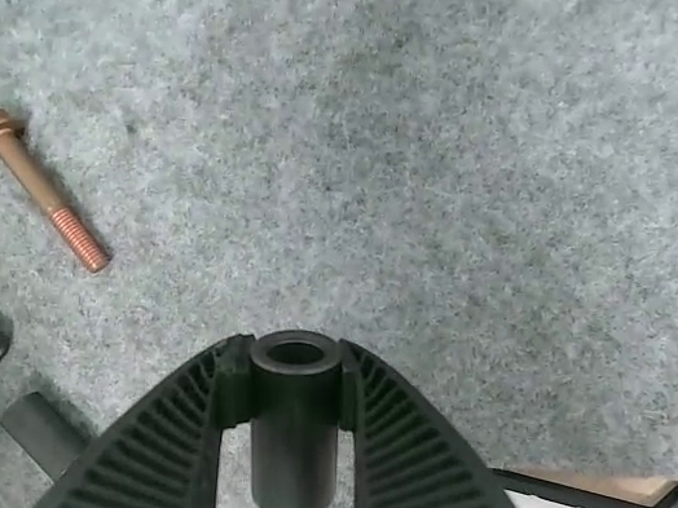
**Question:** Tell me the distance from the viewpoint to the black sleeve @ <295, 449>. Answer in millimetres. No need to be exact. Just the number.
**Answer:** 123

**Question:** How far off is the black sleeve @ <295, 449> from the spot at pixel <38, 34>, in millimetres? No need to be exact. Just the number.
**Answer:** 196

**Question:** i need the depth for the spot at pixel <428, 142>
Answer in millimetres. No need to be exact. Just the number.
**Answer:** 205

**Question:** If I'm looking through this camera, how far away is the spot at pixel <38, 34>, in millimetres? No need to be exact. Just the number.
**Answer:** 226

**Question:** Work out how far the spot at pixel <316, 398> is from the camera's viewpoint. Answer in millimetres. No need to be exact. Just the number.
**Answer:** 120

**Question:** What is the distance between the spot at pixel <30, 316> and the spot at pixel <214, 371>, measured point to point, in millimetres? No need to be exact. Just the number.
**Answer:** 152

